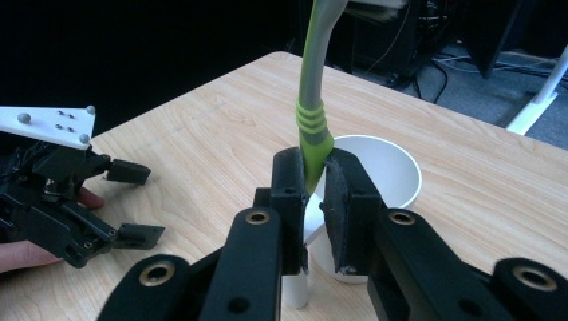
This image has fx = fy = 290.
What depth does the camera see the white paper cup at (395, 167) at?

210 mm from the camera.

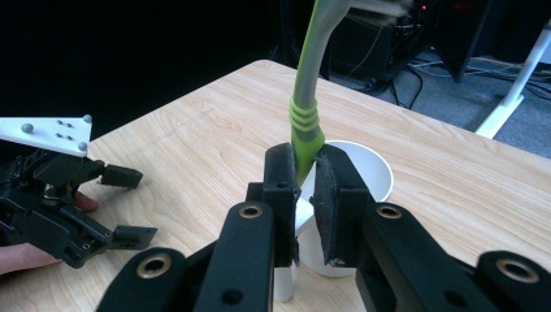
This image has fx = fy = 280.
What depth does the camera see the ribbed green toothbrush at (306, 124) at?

96 mm from the camera.

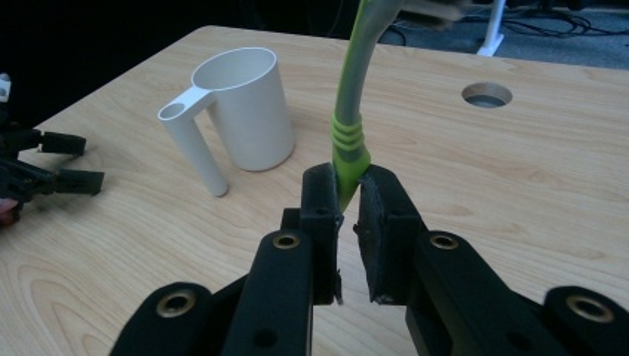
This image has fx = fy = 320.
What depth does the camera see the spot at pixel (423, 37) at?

1709 mm from the camera.

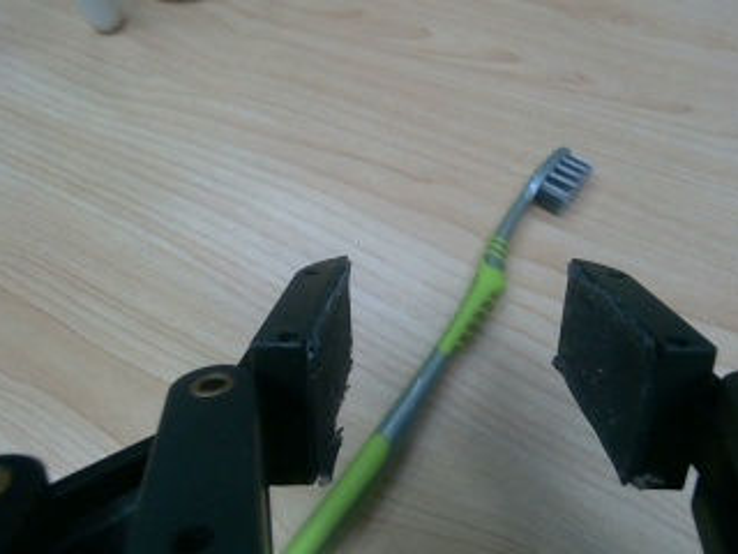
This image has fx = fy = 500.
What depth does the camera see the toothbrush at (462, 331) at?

157 mm from the camera.

